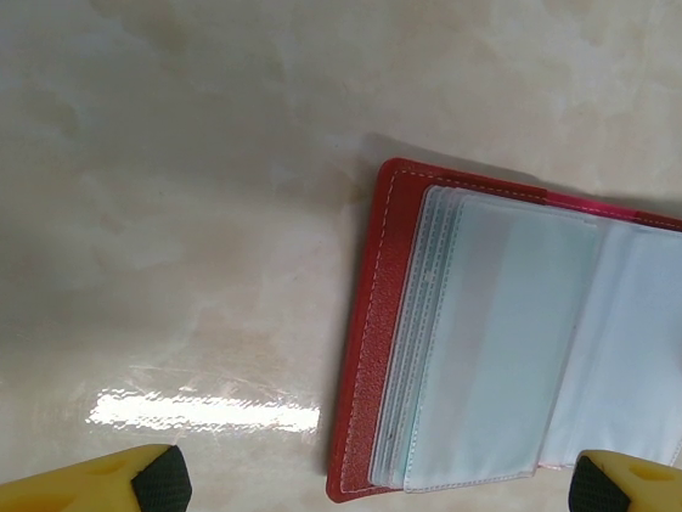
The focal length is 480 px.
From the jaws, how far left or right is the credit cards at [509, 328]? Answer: Right 1.6 in
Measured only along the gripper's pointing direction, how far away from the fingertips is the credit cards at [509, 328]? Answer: 2.4 in
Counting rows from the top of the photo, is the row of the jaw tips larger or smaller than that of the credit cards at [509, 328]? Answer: Larger
